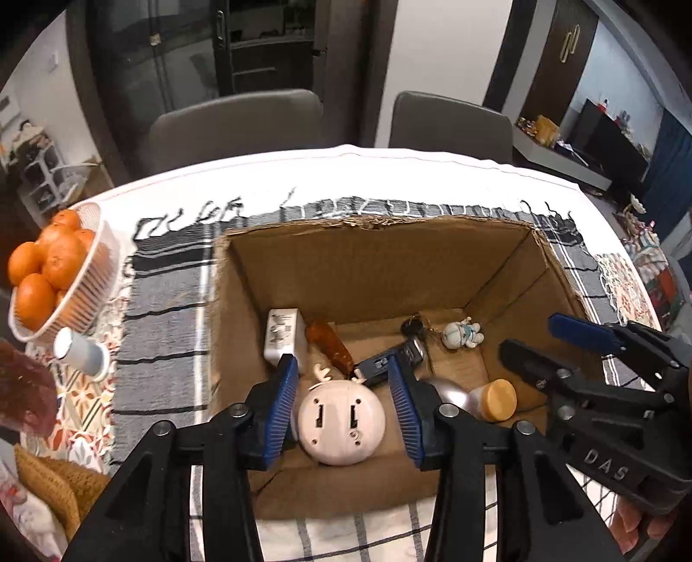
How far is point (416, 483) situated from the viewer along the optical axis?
0.109 metres

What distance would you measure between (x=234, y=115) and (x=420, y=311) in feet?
1.569

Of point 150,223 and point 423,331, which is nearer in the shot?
point 423,331

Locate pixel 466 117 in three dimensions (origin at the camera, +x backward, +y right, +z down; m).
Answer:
(-0.494, 0.302, -0.432)

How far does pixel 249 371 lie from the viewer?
0.495ft

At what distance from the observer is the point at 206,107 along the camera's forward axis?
0.371 m

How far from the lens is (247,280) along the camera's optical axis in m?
0.173

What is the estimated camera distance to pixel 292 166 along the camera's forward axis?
1.385ft

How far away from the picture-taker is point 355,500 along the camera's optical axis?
0.098m

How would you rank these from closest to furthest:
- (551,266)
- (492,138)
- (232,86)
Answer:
(551,266)
(492,138)
(232,86)

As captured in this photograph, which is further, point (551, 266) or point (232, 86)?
point (232, 86)

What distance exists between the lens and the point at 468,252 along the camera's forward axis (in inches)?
7.46

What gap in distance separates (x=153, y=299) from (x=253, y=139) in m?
0.351

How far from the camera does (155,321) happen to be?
0.850 ft

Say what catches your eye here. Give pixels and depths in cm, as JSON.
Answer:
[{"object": "round white gadget", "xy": [342, 426], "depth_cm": 18.1}, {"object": "cardboard box", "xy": [376, 260], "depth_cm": 18.1}, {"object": "table", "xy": [389, 177], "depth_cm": 42.4}]

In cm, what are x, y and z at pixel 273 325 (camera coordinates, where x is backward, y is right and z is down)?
(-20.4, -5.5, 2.5)

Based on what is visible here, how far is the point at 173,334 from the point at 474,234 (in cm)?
31.1

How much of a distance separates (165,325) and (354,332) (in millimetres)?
219
